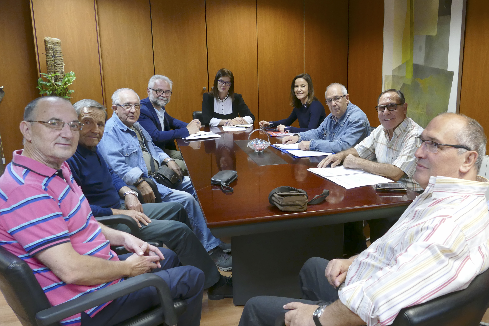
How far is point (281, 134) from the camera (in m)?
3.042
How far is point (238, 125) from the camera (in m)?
3.475
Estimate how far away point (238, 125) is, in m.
3.475
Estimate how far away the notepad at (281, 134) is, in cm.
305.0
